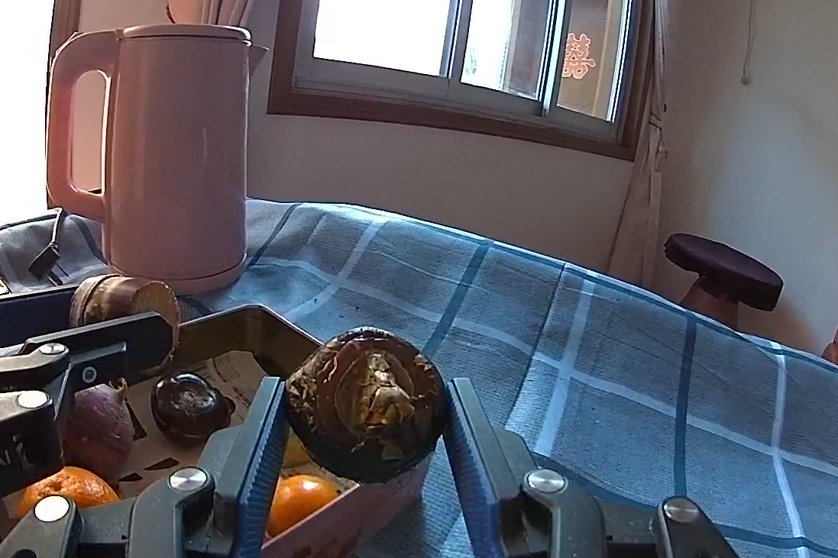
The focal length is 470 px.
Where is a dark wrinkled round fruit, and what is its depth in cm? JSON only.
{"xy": [367, 398], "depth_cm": 10.4}
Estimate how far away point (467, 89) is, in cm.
146.6
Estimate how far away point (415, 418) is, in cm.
10.1
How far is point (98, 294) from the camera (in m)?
0.146
